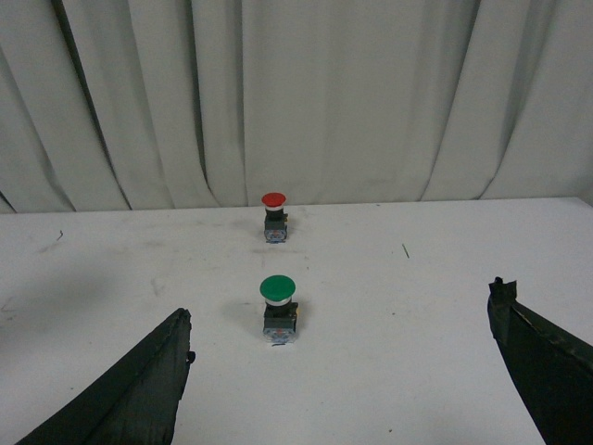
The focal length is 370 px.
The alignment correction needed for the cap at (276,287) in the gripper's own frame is 31 mm left and 185 mm down.
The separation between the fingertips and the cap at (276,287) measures 301 mm.
